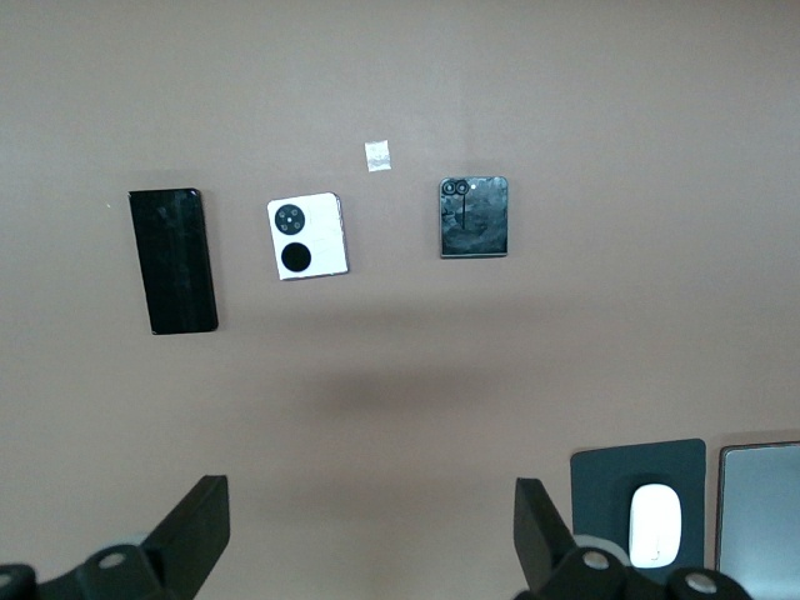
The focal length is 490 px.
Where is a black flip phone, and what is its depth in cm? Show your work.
Position in the image: (473, 216)
Edges: (473, 176), (473, 256)
Apparent span = 256 - 176 = 80 px
Physical span ~ 8.4 cm
Distance = focal length * physical span / apparent span = 490 * 8.4 / 80 = 51.5 cm
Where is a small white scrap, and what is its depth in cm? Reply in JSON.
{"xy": [379, 156], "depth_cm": 51.0}
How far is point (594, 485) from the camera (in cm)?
57.9
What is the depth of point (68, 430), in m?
0.563
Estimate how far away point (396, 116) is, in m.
0.502
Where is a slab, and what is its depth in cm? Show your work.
Position in the image: (173, 261)
Edges: (164, 190), (182, 332)
Apparent span = sqrt((182 - 164)**2 + (332 - 190)**2) = 143 px
Physical span ~ 15.4 cm
Distance = focal length * physical span / apparent span = 490 * 15.4 / 143 = 52.8 cm
